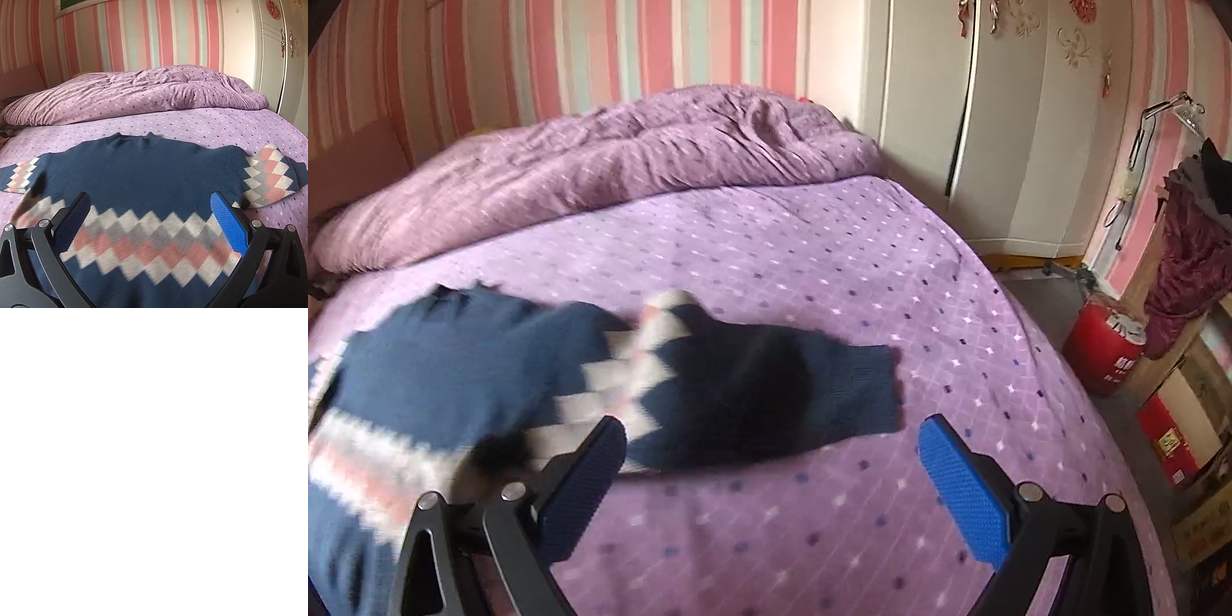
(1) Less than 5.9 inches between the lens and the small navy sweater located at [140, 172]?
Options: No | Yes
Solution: No
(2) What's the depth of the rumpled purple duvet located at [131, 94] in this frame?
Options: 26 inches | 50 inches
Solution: 26 inches
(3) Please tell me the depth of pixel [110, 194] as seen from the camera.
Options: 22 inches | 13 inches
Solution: 13 inches
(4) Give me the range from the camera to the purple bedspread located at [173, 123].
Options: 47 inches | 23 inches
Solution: 23 inches
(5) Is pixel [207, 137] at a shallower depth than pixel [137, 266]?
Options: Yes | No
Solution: No
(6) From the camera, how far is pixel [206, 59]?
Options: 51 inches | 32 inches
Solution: 51 inches
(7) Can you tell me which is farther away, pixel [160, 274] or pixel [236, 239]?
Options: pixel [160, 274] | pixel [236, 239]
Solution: pixel [160, 274]
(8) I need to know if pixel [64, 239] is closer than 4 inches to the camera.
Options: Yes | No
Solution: Yes
